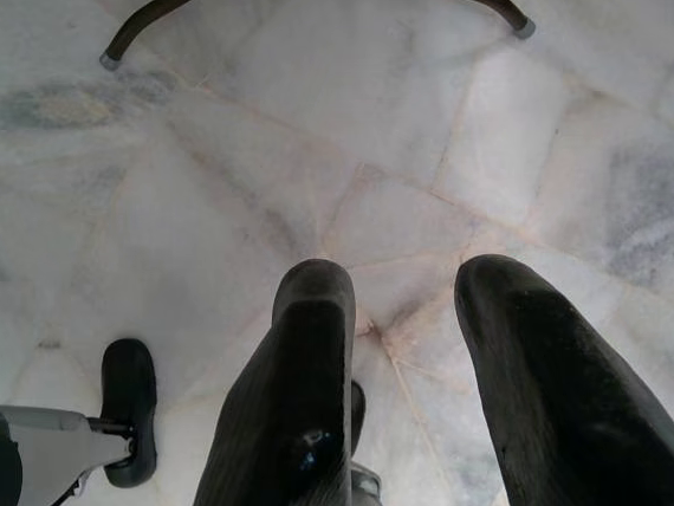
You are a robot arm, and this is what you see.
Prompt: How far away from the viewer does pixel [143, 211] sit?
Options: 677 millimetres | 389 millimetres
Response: 677 millimetres

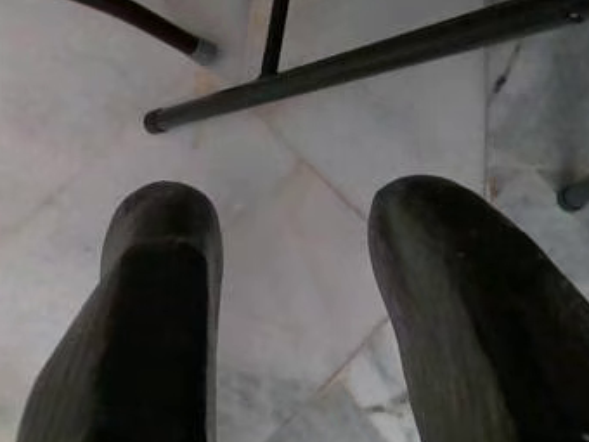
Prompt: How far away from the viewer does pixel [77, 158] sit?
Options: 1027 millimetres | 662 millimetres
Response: 662 millimetres

